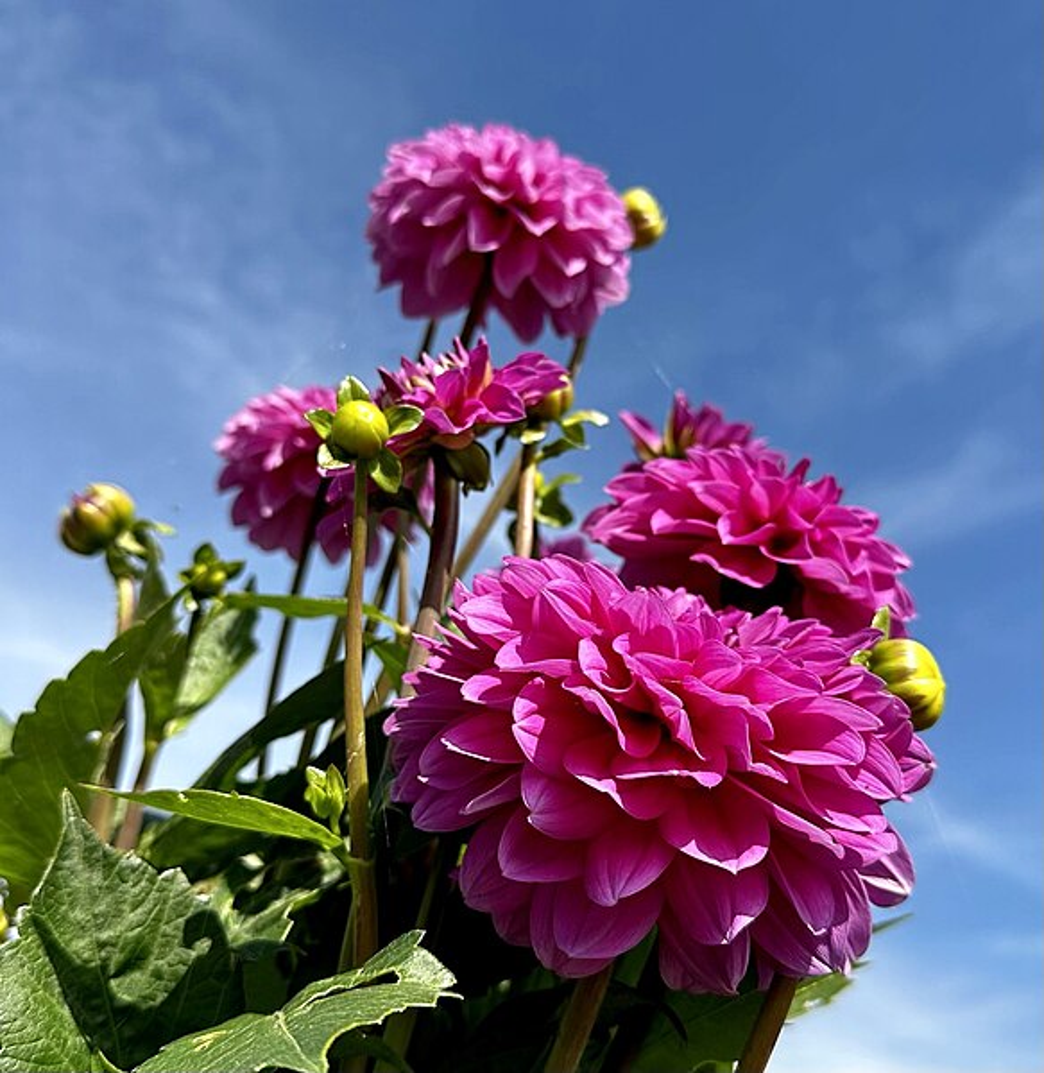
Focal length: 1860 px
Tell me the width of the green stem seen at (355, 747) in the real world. 0.4cm
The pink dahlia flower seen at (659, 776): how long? 11.5cm
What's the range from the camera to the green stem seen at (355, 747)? 41.7cm
